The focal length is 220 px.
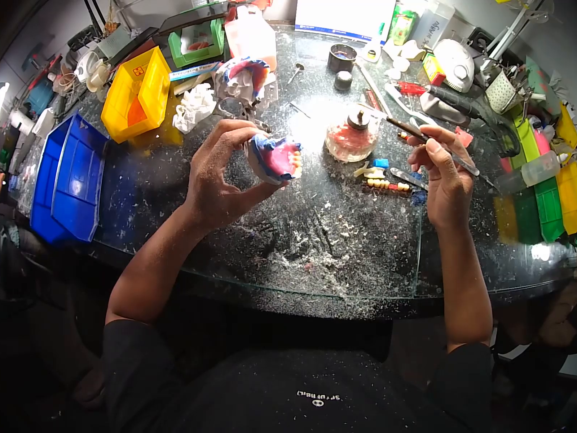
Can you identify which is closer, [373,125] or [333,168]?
[373,125]

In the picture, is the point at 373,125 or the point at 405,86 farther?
the point at 405,86

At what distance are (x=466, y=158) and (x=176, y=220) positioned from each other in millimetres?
348

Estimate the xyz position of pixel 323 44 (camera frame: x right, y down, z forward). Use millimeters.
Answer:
(70, -373, 370)

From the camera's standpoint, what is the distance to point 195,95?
0.317m

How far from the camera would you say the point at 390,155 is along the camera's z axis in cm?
31.7

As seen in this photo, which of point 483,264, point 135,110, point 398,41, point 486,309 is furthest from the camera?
point 398,41

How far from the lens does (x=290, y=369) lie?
25.7 cm

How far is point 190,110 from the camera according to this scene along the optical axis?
12.28 inches

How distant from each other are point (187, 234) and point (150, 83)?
11.15 inches

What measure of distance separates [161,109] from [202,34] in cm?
23.1

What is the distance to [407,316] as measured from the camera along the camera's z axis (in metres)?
0.272

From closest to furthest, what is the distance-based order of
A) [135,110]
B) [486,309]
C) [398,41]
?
1. [486,309]
2. [135,110]
3. [398,41]

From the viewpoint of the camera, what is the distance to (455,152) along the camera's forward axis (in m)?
0.194

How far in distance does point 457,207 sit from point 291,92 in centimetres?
31.3

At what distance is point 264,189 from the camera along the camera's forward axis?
9.46 inches

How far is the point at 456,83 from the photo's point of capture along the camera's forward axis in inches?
12.85

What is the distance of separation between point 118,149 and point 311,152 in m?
0.373

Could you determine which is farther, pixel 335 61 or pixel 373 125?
pixel 335 61

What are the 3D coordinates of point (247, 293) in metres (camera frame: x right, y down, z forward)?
(-0.057, 0.105, 0.286)

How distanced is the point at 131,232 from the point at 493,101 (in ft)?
2.837

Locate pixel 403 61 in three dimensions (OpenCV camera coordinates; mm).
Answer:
(240, -331, 341)

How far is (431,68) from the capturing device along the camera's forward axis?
0.335m
